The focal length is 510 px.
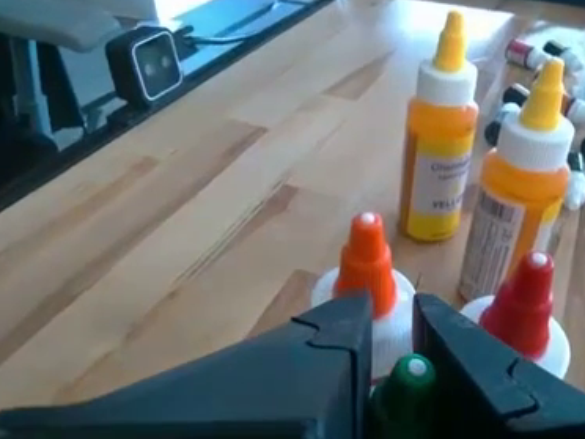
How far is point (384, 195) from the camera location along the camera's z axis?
1.029 ft

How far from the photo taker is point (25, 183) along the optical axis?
344 millimetres

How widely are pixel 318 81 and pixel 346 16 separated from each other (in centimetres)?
17.5

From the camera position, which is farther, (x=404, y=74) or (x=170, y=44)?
(x=404, y=74)

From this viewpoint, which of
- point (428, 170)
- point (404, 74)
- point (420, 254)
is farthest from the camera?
point (404, 74)

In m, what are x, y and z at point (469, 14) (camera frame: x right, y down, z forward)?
(0.204, -0.236, 0.568)

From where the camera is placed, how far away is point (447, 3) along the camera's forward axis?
0.60m

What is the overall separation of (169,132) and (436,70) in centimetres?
22.5

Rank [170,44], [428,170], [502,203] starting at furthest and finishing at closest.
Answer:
[170,44] > [428,170] > [502,203]

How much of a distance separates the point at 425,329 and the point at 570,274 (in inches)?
8.11

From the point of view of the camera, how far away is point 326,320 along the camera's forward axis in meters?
0.09

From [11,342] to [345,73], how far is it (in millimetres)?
334

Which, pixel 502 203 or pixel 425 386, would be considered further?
pixel 502 203

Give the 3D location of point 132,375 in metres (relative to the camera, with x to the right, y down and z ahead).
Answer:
(-0.068, 0.067, 0.227)

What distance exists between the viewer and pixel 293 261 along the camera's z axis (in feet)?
0.90

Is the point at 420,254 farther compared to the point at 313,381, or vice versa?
the point at 420,254

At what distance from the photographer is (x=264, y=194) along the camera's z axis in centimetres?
32.2

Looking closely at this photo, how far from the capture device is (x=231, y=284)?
264 mm

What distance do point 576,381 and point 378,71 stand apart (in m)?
0.33

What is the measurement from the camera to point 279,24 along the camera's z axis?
55.8 cm

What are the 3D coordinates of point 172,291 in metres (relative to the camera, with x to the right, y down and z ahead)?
(-0.060, 0.037, 0.264)

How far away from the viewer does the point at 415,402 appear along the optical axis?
3.10 inches
